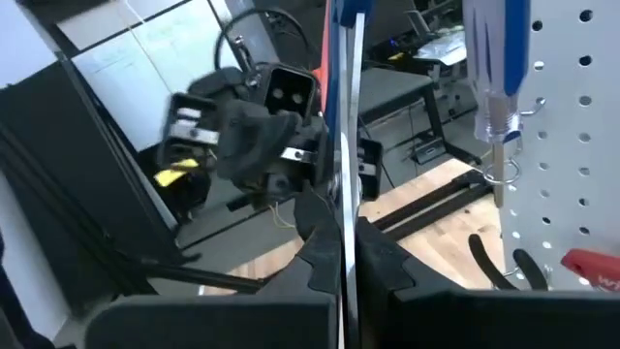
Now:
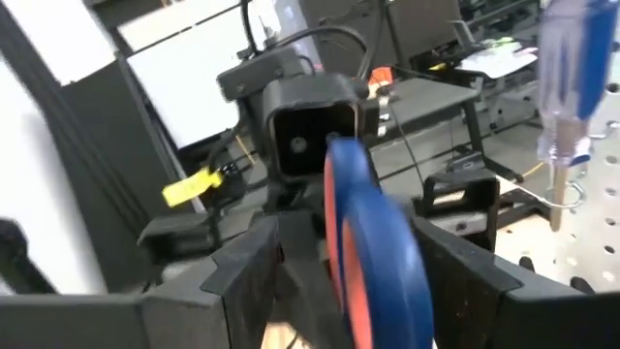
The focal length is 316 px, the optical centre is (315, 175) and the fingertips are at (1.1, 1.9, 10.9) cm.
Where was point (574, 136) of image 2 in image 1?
[505, 112]
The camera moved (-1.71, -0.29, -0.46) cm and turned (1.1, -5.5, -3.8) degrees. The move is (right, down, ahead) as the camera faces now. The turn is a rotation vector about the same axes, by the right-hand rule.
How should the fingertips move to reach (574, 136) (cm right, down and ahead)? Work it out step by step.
In image 1: (505, 112)
Lens distortion: small, but the parallax is too slight for a reliable depth
Depth ~ 17.6 cm
Right of the camera ~ 14.7 cm
Down from the camera ~ -2.2 cm
From the fingertips = (right, down, depth) - fingertips = (14.7, -2.2, 17.6) - (1.1, 1.9, 10.9) = (13.6, -4.1, 6.7) cm
Is that point where the fingertips would close? no
